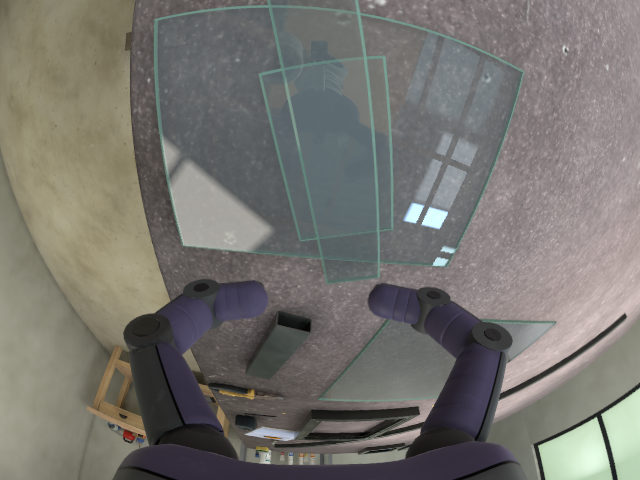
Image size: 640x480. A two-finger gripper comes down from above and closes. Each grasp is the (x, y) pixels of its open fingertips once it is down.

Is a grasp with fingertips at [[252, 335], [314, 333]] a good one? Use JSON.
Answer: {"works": true}

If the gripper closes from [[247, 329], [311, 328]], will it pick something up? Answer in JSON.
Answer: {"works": false, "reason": "off_balance"}

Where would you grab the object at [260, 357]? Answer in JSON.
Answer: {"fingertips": [[240, 346], [303, 351]]}

